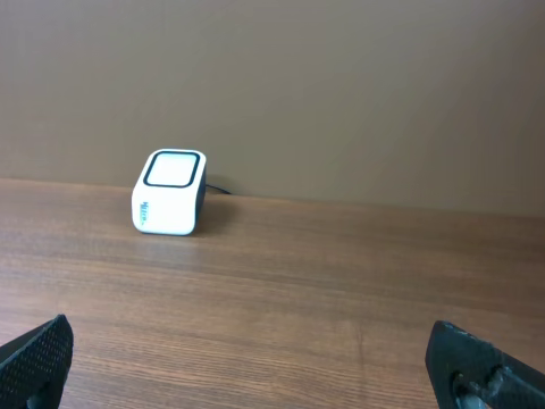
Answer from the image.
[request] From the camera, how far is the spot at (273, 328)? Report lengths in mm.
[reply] 361 mm
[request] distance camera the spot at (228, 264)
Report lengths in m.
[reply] 0.46 m
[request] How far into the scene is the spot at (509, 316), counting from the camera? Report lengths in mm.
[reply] 400 mm
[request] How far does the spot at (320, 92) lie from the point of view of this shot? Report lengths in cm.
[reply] 56 cm
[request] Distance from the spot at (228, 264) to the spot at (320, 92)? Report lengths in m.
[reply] 0.30 m
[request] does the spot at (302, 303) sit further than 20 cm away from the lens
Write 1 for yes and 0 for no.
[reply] 1
